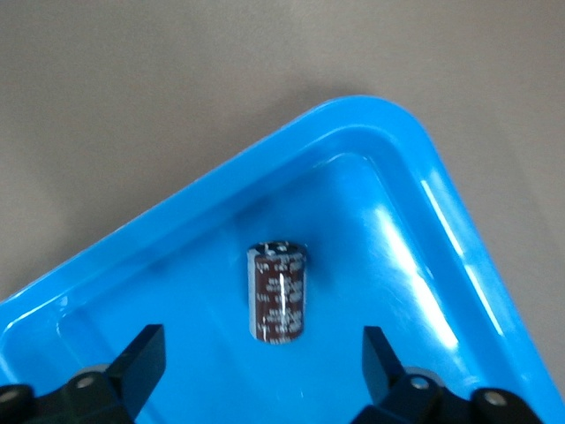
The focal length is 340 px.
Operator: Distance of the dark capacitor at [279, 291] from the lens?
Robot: 16.5 cm
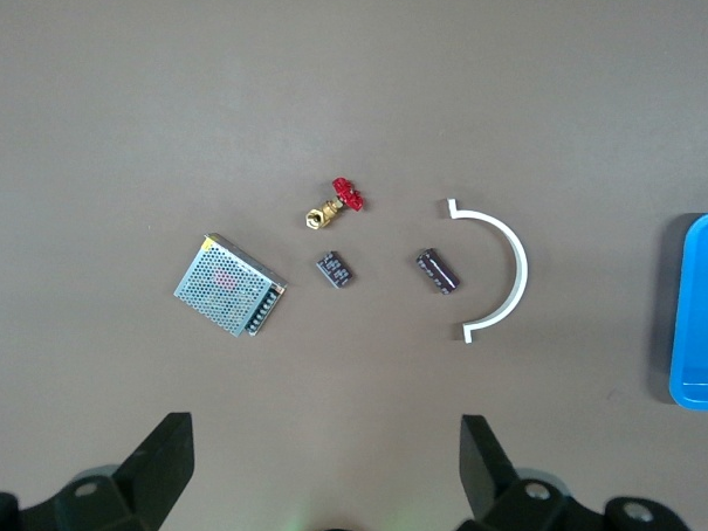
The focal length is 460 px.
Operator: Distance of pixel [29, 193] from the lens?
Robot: 67.4 cm
